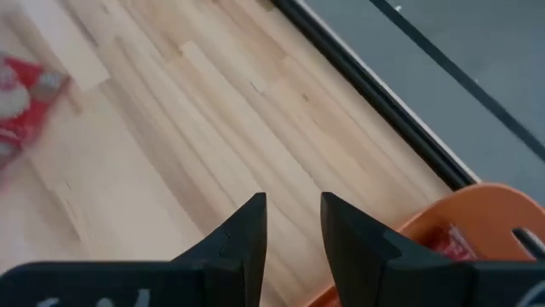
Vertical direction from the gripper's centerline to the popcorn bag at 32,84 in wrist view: Up
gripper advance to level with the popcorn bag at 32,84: 27 cm
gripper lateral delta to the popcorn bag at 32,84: 32 cm left
